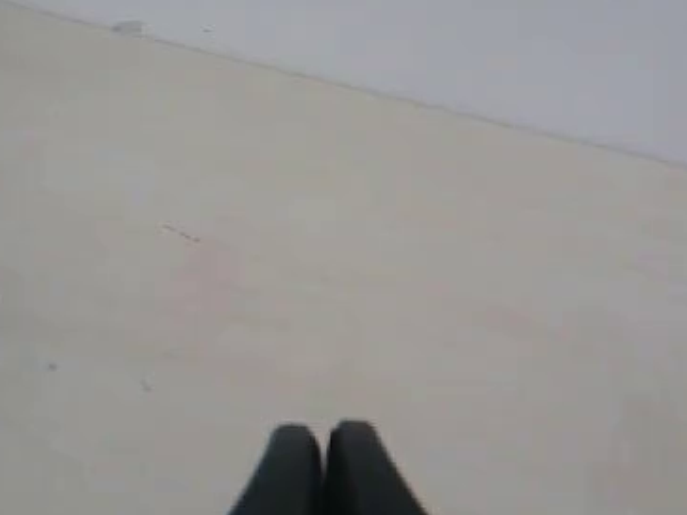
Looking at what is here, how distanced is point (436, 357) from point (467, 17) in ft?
1.00

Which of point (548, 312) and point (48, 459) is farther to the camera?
point (548, 312)

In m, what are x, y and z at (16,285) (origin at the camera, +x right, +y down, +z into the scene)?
(-0.150, 0.013, 0.425)

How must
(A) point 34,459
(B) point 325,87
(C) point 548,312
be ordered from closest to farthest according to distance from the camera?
(A) point 34,459, (C) point 548,312, (B) point 325,87

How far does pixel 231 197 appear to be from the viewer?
0.52 metres

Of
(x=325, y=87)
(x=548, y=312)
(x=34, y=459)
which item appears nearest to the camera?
(x=34, y=459)

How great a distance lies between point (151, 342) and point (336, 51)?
33.8 centimetres

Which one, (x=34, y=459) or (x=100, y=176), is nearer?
(x=34, y=459)

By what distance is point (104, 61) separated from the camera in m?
0.64

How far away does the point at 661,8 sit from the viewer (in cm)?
62.4

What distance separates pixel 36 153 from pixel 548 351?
0.30 metres

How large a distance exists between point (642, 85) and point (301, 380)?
380 mm

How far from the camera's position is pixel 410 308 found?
46.7 centimetres

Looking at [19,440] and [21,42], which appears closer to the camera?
[19,440]

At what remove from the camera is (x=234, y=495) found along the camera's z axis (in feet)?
1.15

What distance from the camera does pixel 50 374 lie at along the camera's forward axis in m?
0.38

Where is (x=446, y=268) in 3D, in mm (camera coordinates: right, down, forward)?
(56, 6, 504)

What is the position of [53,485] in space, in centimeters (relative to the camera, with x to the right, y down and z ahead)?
(-10.4, 8.2, 33.7)

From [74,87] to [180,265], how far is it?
0.662ft

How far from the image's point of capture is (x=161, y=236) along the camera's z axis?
0.48m

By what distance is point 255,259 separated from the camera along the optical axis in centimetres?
47.7

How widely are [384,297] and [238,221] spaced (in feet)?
0.31

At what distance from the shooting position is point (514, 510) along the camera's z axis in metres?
0.37
